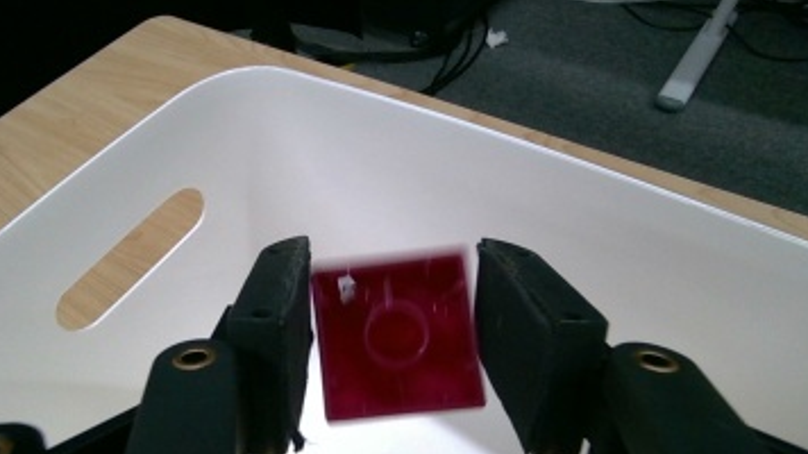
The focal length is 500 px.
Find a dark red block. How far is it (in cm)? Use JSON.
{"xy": [396, 337], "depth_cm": 9.7}
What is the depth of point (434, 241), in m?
0.23
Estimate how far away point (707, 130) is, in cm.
123.4
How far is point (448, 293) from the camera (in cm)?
9.6
